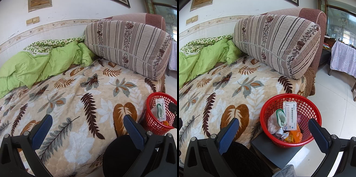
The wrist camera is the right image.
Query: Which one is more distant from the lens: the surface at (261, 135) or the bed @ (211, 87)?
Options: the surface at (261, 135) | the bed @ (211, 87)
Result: the bed @ (211, 87)
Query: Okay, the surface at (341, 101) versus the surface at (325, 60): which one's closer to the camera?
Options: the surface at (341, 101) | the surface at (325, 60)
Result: the surface at (341, 101)
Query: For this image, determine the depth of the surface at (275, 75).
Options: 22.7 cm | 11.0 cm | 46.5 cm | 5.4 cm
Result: 46.5 cm
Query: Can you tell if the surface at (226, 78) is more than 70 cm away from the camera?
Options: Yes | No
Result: No
